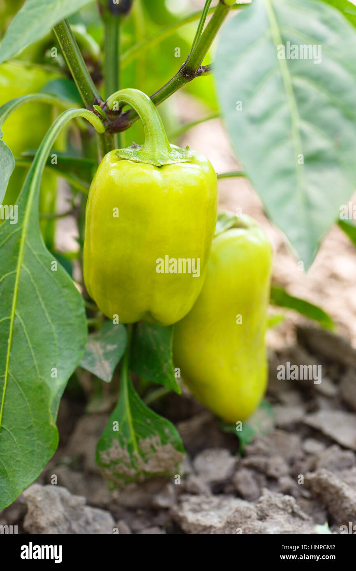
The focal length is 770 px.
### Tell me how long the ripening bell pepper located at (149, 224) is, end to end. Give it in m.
0.106 m.

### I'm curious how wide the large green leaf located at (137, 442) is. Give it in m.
0.049 m.

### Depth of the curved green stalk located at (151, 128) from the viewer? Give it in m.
0.371 m.

